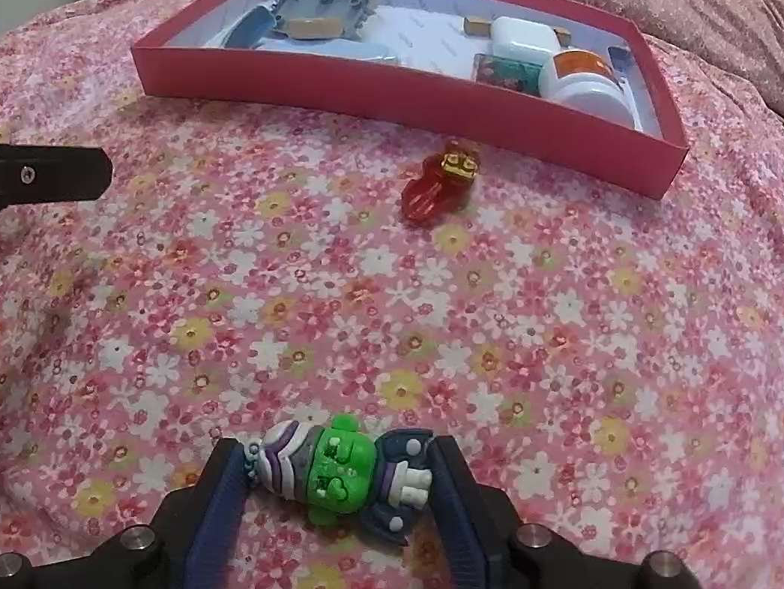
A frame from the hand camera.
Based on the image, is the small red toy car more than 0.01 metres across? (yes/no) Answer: yes
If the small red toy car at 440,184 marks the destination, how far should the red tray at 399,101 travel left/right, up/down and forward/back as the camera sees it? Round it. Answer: 0.01 metres to the right / 0.05 metres down / 0.02 metres back
